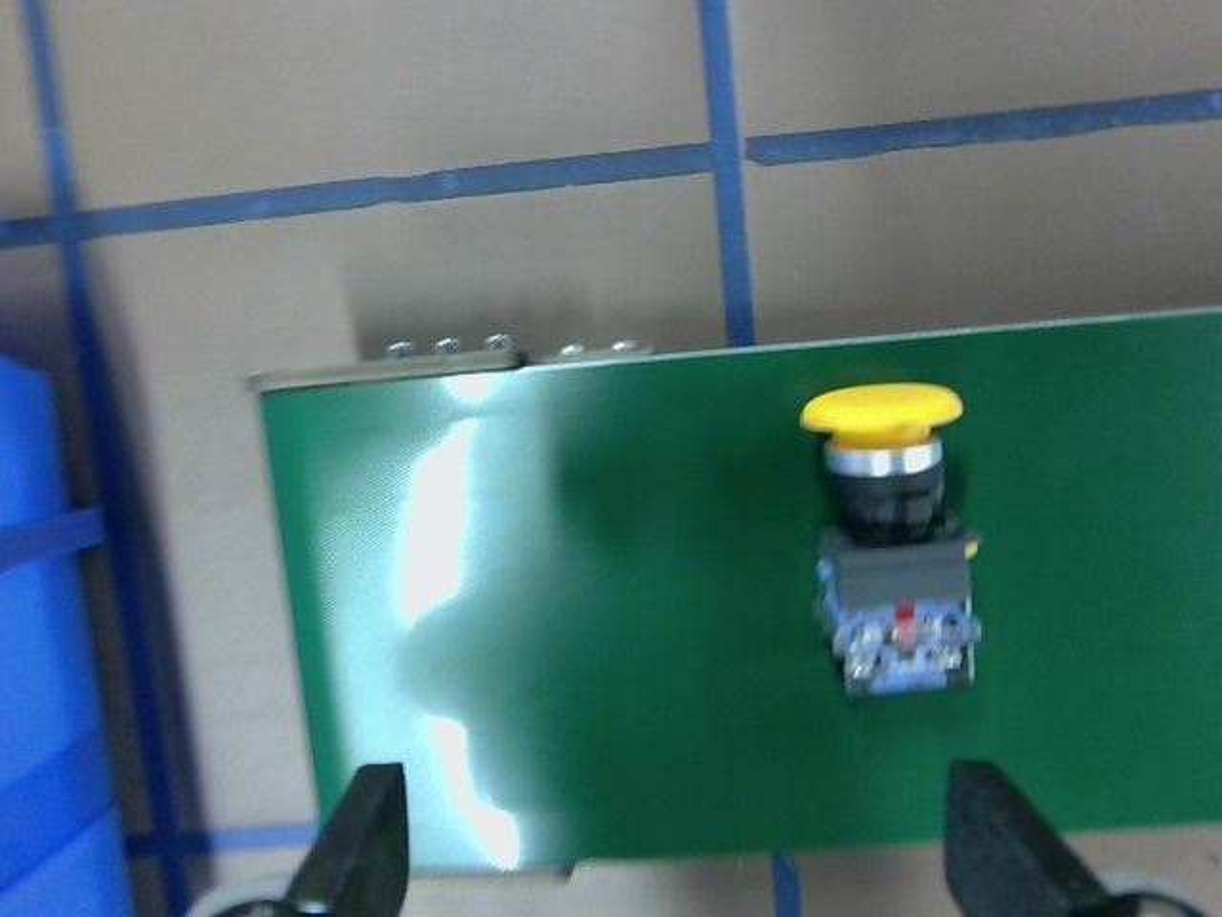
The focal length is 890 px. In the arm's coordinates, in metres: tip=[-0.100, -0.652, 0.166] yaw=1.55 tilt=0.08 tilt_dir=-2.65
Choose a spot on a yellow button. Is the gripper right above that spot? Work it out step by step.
Yellow button: pixel (898, 415)
Where the gripper would land: (674, 640)
Offset right in the picture: about 0.062 m
Offset up in the picture: about 0.065 m
Picture right, in the arm's axes = (cos(yaw), sin(yaw)) = (cos(1.55), sin(1.55)) = (0.021, 1.000)
Picture up, in the arm's axes = (-sin(yaw), cos(yaw)) = (-1.000, 0.021)
Move = offset right * picture right + offset up * picture up = 0.062 * (0.021, 1.000) + 0.065 * (-1.000, 0.021) = (-0.064, 0.063) m
Goal = tip + move = (-0.100, -0.652) + (-0.064, 0.063) = (-0.164, -0.589) m
Length of the move = sqrt((-0.064)^2 + 0.063^2) = 0.090 m
Lined up (within 0.02 m)? 0.090 >= 0.02, so no
